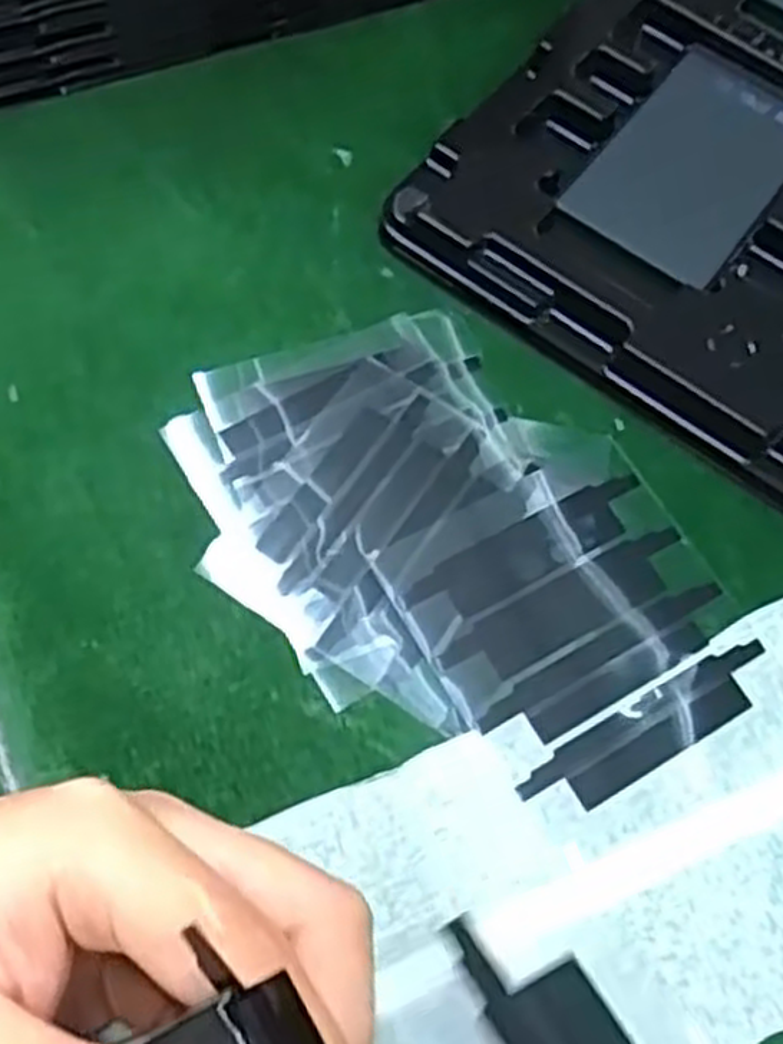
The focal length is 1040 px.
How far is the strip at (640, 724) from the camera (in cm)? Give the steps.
Edges: (524, 799), (764, 649)
Actual size ≈ 7.3 cm
Size in pixels = √((764 - 524)² + (799 - 649)²) = 283 px
Depth = focal length × actual size / size in pixels = 1040 × 7.3 / 283 = 26.8 cm
